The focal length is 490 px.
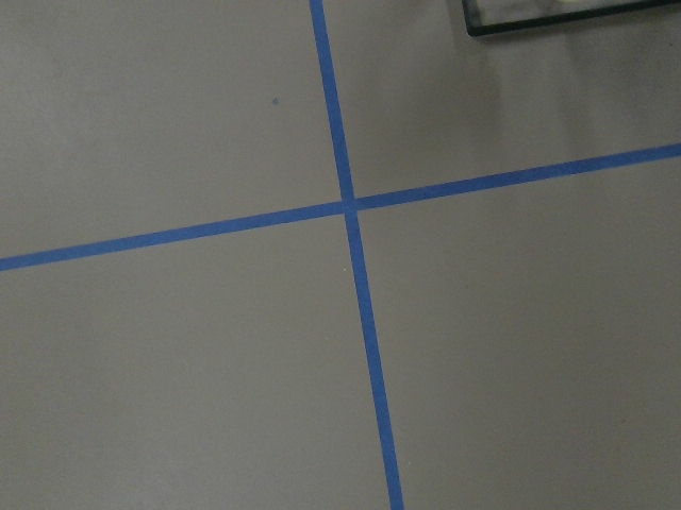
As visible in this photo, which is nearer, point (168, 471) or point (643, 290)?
point (643, 290)

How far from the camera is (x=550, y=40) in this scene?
0.380 m

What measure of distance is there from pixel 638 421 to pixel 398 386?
0.180m

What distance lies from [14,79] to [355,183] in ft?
1.025

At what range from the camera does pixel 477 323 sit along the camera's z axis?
0.382 metres

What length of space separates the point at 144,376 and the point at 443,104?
327 mm

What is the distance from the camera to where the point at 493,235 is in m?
0.382

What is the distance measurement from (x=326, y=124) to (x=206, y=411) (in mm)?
252

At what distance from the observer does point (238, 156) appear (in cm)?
40.4

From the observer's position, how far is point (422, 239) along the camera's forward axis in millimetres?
388

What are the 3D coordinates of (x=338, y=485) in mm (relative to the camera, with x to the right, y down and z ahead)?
(-1, 180, 390)

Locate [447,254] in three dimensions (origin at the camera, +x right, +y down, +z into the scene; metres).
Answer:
(0.084, -0.002, 0.386)

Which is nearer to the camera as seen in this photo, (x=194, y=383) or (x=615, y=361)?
(x=615, y=361)

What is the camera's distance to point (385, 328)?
15.32 inches

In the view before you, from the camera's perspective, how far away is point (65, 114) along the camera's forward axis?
421 millimetres

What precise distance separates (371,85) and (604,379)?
28.9 centimetres

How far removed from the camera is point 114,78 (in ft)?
1.368

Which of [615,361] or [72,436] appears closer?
[615,361]

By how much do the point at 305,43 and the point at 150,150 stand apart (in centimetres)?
15.6

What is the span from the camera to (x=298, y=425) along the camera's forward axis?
1.292ft

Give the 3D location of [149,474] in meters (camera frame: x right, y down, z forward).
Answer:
(-0.157, 0.179, 0.405)
